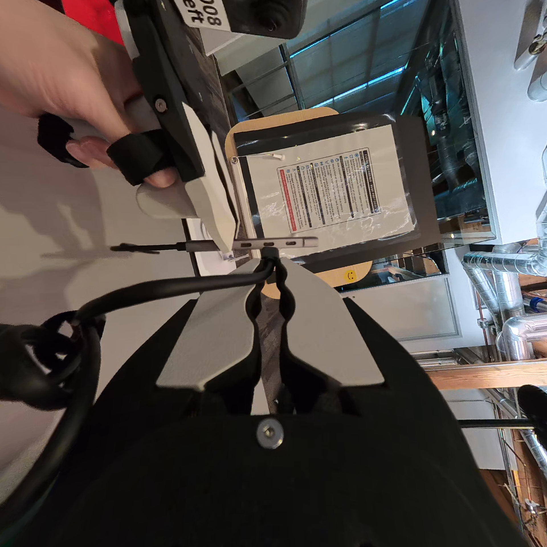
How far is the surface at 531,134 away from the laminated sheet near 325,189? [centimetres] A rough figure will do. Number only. 289
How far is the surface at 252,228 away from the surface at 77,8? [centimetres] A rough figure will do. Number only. 40
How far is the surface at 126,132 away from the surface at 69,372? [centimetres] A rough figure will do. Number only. 13
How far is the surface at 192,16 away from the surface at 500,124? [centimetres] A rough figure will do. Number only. 309
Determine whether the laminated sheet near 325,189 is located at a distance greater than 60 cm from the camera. Nope.
